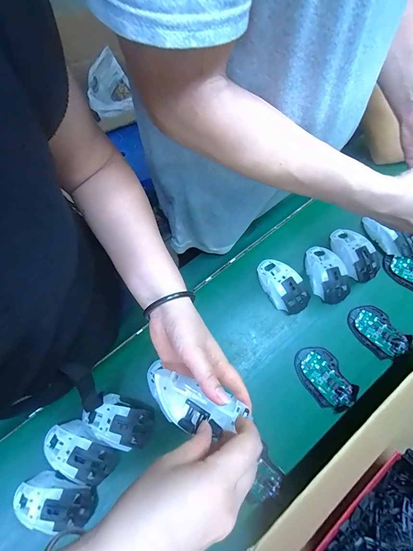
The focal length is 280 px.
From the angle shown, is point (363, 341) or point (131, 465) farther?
point (363, 341)

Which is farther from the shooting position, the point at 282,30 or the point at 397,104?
the point at 397,104

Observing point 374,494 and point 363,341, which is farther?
point 363,341

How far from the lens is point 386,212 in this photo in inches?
12.40

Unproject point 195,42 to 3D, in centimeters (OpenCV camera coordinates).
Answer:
(-0.7, -15.4, 18.6)

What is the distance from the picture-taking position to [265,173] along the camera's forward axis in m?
0.282

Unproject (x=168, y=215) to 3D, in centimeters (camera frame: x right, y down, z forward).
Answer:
(-6.3, -10.0, 47.3)

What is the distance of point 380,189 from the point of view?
29.0 cm

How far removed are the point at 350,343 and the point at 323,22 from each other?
47.1 cm

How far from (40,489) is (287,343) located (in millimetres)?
443

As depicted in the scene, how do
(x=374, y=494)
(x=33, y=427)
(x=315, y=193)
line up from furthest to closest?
(x=33, y=427), (x=374, y=494), (x=315, y=193)

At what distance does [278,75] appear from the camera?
26.4cm

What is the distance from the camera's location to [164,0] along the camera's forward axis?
165mm

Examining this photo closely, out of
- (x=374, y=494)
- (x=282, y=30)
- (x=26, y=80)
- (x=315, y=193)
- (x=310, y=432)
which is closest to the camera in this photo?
(x=26, y=80)

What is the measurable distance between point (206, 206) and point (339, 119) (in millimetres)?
210

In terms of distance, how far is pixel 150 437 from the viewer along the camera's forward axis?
1.501 ft

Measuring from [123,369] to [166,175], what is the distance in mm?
341

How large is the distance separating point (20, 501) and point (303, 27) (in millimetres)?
674

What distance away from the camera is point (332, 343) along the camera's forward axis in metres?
0.514

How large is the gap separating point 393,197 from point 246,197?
19.1 centimetres

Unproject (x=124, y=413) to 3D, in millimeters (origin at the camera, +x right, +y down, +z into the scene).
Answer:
(-127, 216, 449)

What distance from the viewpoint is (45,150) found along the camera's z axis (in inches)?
8.06

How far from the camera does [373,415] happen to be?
0.385m
